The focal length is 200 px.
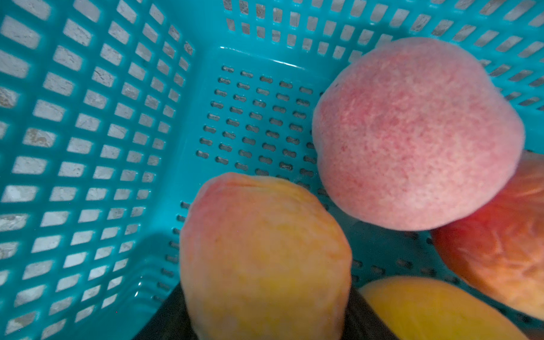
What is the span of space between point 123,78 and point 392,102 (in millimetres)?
122

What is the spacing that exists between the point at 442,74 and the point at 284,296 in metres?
0.087

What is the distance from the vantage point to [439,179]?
69mm

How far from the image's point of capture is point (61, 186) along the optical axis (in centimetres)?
8.5

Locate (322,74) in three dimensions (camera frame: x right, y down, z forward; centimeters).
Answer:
(3.5, -6.4, 14.1)

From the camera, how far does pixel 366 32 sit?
114mm

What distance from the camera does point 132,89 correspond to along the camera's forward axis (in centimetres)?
10.4

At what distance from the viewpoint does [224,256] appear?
2.65 inches

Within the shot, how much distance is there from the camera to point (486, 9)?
3.47 inches

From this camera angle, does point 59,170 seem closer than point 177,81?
Yes

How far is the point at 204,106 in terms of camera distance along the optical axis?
0.144m

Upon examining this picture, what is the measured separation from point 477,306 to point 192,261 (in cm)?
10.8

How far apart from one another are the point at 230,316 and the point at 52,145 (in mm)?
95

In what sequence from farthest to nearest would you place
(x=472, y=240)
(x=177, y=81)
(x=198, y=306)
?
1. (x=177, y=81)
2. (x=472, y=240)
3. (x=198, y=306)

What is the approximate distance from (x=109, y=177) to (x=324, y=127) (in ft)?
0.375

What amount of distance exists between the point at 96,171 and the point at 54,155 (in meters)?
0.020

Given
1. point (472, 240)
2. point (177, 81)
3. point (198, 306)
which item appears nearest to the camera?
point (198, 306)

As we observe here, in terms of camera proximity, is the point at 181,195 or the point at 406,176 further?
the point at 181,195

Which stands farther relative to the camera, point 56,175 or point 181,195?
point 181,195

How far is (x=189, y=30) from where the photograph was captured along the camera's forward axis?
0.125m

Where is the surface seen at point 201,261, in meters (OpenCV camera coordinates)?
(-0.025, 0.030, 0.069)

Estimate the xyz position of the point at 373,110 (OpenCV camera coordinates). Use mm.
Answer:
(37, -21, 75)

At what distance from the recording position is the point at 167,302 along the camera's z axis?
0.240 ft
